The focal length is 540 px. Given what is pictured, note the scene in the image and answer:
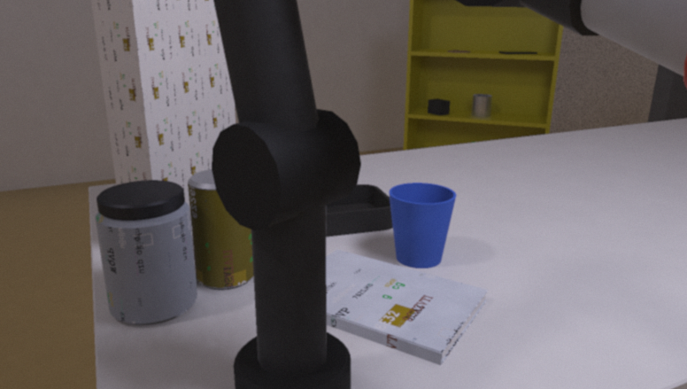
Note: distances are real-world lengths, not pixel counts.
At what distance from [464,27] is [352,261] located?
2.188 m

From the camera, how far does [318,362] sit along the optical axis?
40.5 cm

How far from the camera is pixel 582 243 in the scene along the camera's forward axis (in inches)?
28.13

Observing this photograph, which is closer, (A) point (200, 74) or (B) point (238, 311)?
(B) point (238, 311)

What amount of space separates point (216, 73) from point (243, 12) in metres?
0.391

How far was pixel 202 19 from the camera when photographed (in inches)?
26.06

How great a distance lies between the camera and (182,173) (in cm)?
66.7

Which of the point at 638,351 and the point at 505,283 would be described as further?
the point at 505,283

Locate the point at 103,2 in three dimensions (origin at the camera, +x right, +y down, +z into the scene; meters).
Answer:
(-0.255, -0.204, 0.569)

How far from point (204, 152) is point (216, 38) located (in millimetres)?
149

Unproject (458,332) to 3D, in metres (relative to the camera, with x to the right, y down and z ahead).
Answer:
(0.108, 0.130, 0.504)

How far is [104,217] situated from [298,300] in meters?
0.230

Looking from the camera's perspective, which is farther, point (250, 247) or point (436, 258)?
point (436, 258)

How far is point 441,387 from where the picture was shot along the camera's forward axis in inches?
17.35

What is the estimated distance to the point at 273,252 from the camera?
366 mm

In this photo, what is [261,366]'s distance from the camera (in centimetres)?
40.8

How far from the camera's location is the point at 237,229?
1.874 ft
